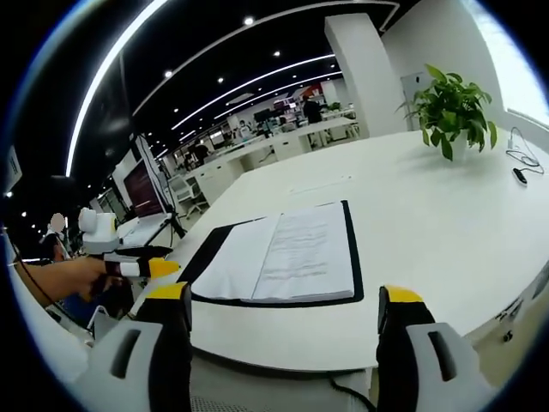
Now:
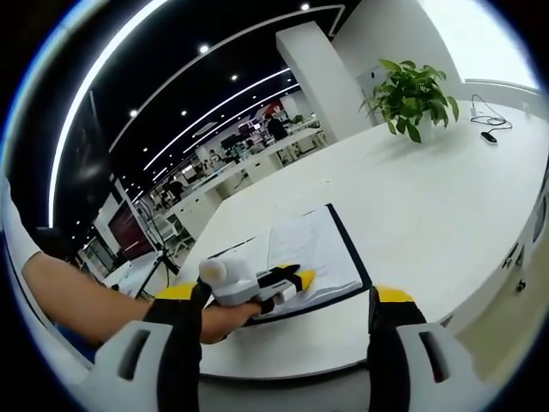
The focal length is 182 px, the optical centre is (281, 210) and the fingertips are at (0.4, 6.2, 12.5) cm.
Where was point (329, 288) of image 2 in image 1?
[320, 288]
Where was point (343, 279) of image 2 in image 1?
[337, 283]
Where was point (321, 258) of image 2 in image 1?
[322, 255]
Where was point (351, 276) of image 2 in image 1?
[345, 283]
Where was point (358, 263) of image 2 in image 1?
[356, 270]
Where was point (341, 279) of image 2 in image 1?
[335, 282]
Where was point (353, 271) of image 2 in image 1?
[349, 278]
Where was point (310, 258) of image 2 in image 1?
[311, 253]
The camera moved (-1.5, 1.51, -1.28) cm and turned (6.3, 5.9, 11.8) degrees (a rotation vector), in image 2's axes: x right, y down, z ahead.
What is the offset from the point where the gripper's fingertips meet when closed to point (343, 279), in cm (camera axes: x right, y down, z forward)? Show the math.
Match in image 1: (337, 283)
Lens distortion: too large to triangulate
Estimated depth ≈ 27.9 cm
Right of the camera ≈ 10.5 cm
Down from the camera ≈ 11.7 cm
Offset = (right, down, depth) − fingertips = (10.5, 11.7, 27.9) − (0.4, 6.2, 12.5) = (10.1, 5.5, 15.4) cm
If I closed now, would that point be between the fingertips? no
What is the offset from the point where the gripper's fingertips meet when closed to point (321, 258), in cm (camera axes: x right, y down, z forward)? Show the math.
Match in image 1: (322, 255)
Lens distortion: too large to triangulate
Estimated depth ≈ 35.1 cm
Right of the camera ≈ 8.0 cm
Down from the camera ≈ 9.8 cm
Offset = (right, down, depth) − fingertips = (8.0, 9.8, 35.1) − (0.4, 6.2, 12.5) = (7.6, 3.6, 22.6) cm
If I closed now, would that point be between the fingertips? no
